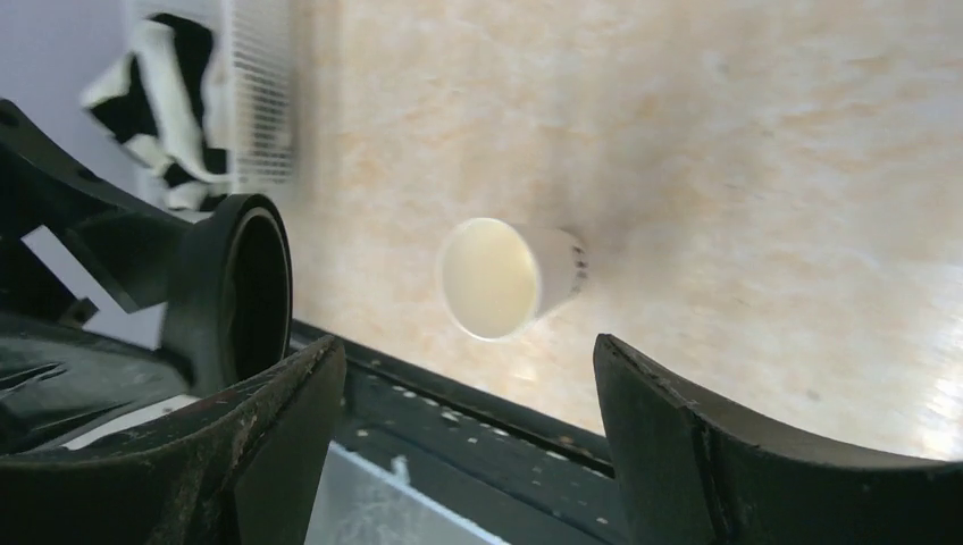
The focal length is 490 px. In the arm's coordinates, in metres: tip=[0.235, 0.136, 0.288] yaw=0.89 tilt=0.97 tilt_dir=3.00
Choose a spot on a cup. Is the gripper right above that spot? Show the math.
Cup: at (512, 267)
Going straight down, the gripper lands at: (692, 280)
Gap right in the picture ≈ -0.101 m
Gap up in the picture ≈ 0.009 m
Picture right, in the arm's axes = (cos(yaw), sin(yaw)) = (cos(0.89), sin(0.89)) = (0.629, 0.777)
Picture up, in the arm's axes = (-sin(yaw), cos(yaw)) = (-0.777, 0.629)
Move = gap right · picture right + gap up · picture up = -0.101 · (0.629, 0.777) + 0.009 · (-0.777, 0.629) = (-0.071, -0.073) m
Target = tip + move = (0.235, 0.136) + (-0.071, -0.073) = (0.164, 0.063) m
Length of the move = √((-0.071)² + (-0.073)²) = 0.102 m
Lined up (within 0.02 m)? 0.102 ≥ 0.02, so no
